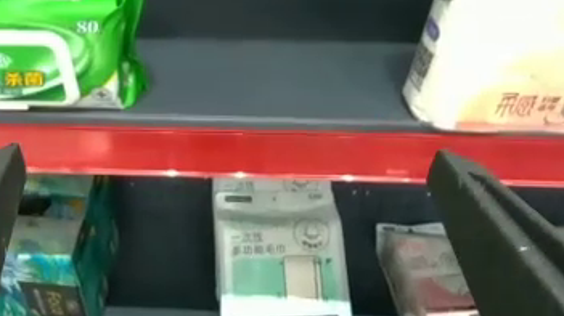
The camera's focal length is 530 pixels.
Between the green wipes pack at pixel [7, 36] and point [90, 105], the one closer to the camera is the green wipes pack at pixel [7, 36].
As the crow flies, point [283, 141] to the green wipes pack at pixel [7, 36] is 0.216 m.
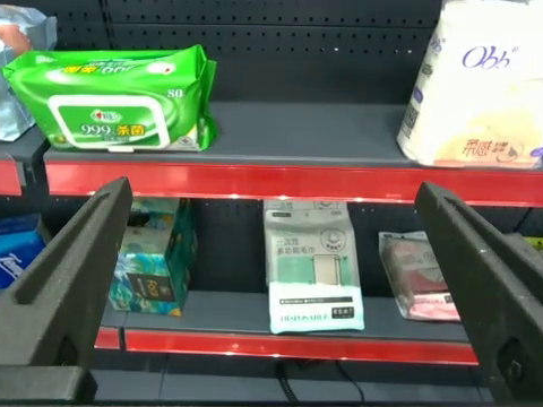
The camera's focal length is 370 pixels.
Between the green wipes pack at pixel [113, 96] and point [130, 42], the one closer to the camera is the green wipes pack at pixel [113, 96].
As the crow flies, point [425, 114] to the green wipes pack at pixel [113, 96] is 0.317 m.
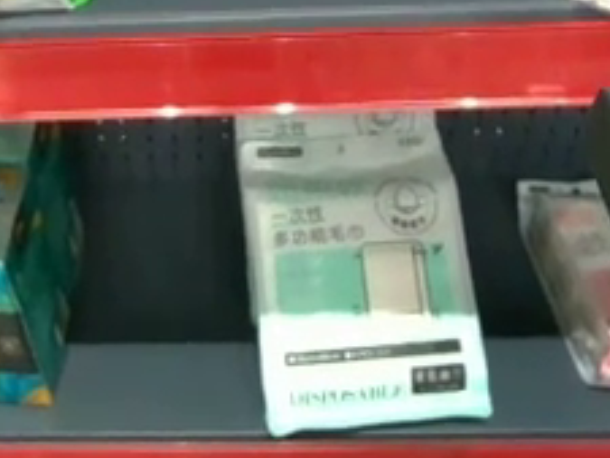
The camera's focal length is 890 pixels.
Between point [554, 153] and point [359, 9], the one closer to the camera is point [359, 9].
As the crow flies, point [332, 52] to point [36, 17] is 0.139 m.
